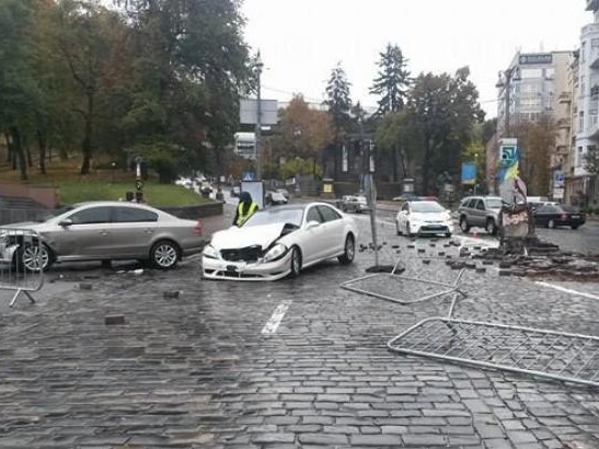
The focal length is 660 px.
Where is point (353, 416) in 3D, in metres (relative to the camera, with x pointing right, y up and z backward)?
(0.39, -1.40, -4.83)

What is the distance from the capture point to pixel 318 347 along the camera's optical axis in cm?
703

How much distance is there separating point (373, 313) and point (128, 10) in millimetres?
47202

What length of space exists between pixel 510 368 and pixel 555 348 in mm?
1121

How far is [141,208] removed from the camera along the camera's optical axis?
51.8 ft

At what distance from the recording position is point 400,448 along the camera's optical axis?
4.24m

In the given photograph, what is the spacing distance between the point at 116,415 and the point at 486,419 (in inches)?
106

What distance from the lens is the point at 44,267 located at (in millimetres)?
14465

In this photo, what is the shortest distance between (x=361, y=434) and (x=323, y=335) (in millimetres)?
3163

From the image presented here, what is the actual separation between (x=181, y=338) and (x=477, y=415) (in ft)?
12.5

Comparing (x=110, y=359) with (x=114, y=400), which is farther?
(x=110, y=359)

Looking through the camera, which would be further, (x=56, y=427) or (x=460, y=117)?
(x=460, y=117)

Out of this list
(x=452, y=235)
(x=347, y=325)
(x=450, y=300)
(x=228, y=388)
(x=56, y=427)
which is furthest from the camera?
(x=452, y=235)

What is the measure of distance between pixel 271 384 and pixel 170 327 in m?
2.87

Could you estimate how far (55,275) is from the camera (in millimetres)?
14420

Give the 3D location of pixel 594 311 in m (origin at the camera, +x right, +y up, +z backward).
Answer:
(4.08, -1.21, -9.08)

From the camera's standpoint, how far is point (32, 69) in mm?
47090

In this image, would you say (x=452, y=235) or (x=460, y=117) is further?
(x=460, y=117)

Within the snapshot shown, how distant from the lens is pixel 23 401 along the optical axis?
5.34m

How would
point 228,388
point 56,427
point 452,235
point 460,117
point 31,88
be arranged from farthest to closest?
1. point 460,117
2. point 31,88
3. point 452,235
4. point 228,388
5. point 56,427

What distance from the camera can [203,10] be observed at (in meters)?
49.2

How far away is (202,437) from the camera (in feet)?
14.7

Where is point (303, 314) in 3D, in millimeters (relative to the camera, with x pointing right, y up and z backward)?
(60, -1224, -8986)
